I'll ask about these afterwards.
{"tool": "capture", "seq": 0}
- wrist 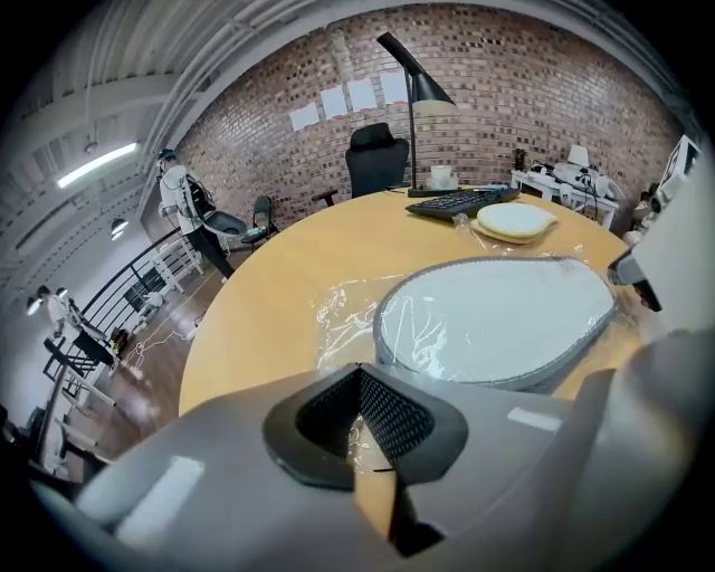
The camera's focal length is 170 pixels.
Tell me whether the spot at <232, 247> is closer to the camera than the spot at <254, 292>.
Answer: Nope
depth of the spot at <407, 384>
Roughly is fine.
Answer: 74 millimetres
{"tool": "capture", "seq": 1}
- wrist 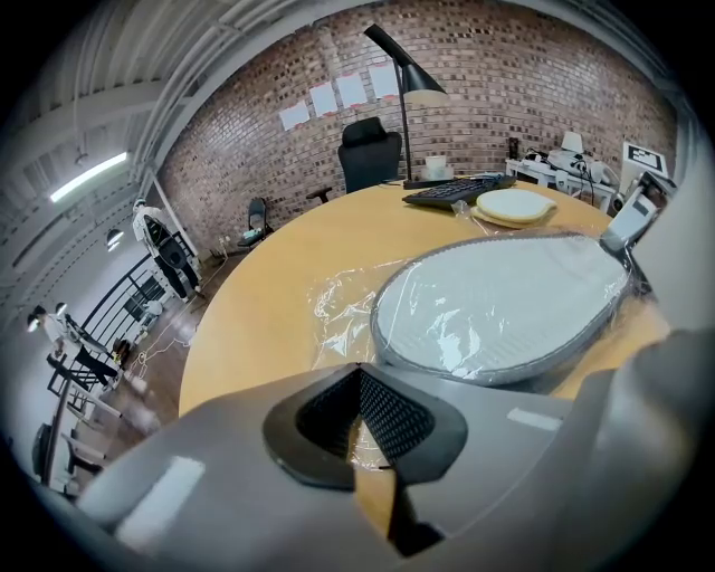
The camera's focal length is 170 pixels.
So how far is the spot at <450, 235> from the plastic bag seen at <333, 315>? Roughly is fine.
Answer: 197 millimetres
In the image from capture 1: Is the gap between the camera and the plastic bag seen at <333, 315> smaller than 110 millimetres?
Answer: Nope
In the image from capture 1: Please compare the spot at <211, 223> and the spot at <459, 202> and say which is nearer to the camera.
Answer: The spot at <459, 202>
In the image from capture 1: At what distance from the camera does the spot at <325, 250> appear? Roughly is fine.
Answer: 273 millimetres
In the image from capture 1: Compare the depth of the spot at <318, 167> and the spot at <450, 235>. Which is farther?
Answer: The spot at <318, 167>
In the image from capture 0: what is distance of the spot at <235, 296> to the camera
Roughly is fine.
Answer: 250 millimetres
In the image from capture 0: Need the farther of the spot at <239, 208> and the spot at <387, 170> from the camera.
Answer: The spot at <239, 208>
